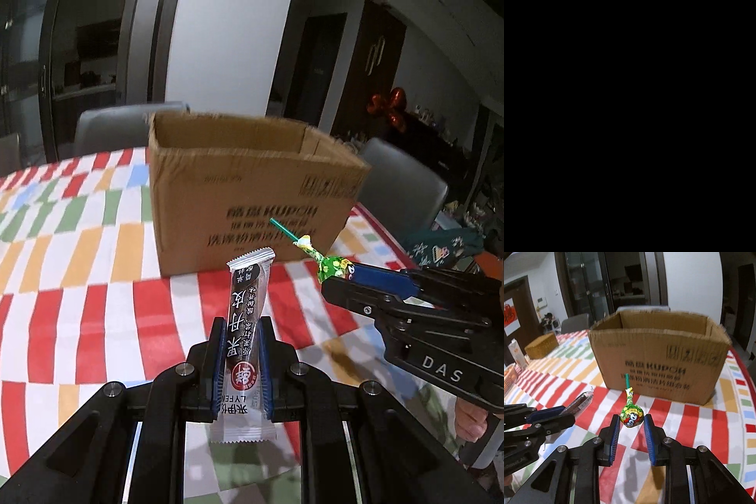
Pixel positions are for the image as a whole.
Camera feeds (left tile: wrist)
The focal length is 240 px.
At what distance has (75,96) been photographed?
6.374ft

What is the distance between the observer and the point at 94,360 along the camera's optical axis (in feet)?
0.56

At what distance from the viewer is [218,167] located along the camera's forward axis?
0.594 ft

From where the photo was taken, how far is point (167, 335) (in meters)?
0.21

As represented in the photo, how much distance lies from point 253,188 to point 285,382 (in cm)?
17.0

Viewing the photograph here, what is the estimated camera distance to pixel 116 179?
402 millimetres

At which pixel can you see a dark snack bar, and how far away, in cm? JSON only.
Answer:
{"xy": [246, 310], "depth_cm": 12.0}

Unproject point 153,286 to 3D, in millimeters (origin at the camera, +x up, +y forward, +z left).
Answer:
(-38, 247, 109)

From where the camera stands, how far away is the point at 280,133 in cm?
32.4

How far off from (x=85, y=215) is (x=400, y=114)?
2935mm

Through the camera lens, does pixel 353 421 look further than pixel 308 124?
No

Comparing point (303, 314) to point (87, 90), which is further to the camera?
point (87, 90)

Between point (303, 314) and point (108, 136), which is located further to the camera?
point (108, 136)

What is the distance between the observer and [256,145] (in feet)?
1.07

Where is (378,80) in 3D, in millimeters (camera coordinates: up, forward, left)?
(1882, 1811, -1396)

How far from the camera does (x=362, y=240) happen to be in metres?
0.40

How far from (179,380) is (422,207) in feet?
2.69

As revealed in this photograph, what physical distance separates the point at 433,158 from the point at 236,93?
9.834 ft
